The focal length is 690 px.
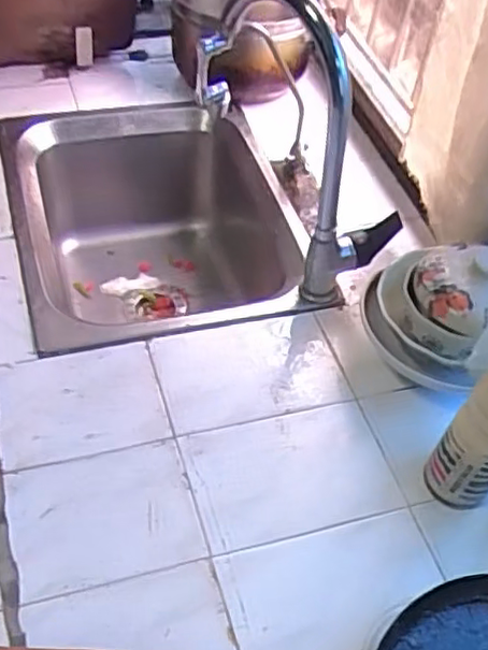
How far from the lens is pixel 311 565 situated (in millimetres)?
672

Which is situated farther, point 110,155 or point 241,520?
point 110,155

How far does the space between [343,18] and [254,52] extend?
20.3cm

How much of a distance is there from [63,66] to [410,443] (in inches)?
33.63

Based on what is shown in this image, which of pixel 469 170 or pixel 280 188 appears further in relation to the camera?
pixel 280 188

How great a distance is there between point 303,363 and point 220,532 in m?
0.252

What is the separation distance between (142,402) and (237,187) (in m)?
0.526

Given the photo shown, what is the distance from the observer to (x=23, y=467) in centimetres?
71.6

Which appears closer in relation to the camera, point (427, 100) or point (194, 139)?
point (427, 100)

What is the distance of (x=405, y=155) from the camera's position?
3.295ft

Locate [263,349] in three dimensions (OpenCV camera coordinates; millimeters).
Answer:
(24, 32, 851)

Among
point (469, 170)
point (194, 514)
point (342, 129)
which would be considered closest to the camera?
point (194, 514)

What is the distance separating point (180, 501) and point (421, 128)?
60.9 centimetres

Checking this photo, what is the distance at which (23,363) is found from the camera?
809 millimetres

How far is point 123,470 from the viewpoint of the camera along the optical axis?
720mm

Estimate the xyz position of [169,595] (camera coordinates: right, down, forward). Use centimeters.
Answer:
(-7.2, 26.1, 63.7)

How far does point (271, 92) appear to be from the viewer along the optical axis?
1165mm

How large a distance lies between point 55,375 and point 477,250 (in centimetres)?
50.0

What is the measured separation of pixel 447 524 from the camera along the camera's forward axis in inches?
29.03

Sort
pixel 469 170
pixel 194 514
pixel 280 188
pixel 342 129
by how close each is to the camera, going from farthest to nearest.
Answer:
pixel 280 188, pixel 469 170, pixel 342 129, pixel 194 514

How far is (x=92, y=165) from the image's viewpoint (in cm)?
115.1

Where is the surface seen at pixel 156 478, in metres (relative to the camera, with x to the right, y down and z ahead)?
(-0.093, 0.164, 0.717)

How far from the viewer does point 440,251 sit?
816 mm
